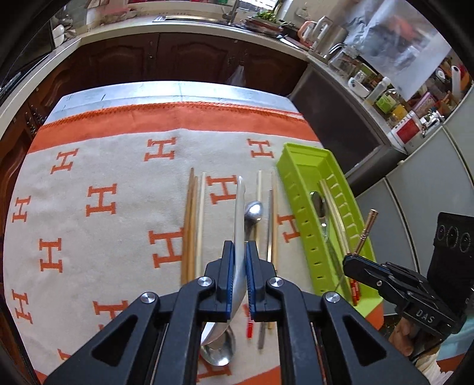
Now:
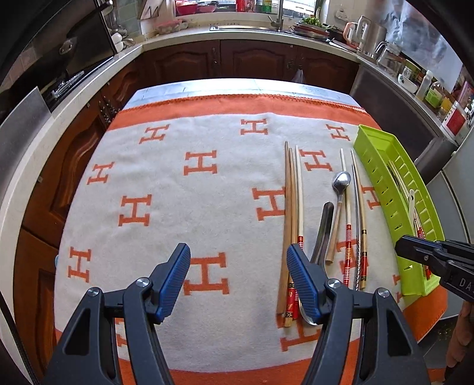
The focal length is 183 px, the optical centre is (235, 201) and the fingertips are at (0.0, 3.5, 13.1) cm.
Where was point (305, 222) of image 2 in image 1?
[203, 267]
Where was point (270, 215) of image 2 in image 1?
[166, 261]
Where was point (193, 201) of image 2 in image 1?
[94, 247]
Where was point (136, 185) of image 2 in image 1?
[48, 227]
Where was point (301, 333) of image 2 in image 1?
[208, 368]
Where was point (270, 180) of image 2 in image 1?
[168, 220]
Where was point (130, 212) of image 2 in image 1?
[47, 257]
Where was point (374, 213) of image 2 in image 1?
[290, 248]
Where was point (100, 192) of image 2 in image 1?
[22, 232]
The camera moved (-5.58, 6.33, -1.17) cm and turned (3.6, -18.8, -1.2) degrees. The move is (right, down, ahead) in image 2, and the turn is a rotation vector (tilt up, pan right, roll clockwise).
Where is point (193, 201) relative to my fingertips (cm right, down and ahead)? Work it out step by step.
Match in image 1: (94, 247)
Lens distortion: too large to triangulate
Depth: about 21.6 cm
Right of the camera: about -5.2 cm
Down from the camera: about 0.0 cm
Offset = (right, down, depth) - fingertips = (-5.2, 0.0, 21.6) - (0.0, 3.5, 13.1) = (-5.2, -3.5, 8.5) cm
Would closing now pinch that exact spot? no
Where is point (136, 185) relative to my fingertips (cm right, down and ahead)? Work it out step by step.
Match in image 1: (48, 227)
Lens distortion: too large to triangulate
Depth: about 22.7 cm
Right of the camera: about -13.8 cm
Down from the camera: about -2.1 cm
Offset = (right, down, depth) - fingertips = (-13.8, -2.1, 22.7) - (0.0, 3.5, 13.1) = (-13.8, -5.6, 9.6) cm
Would closing now pinch that exact spot? no
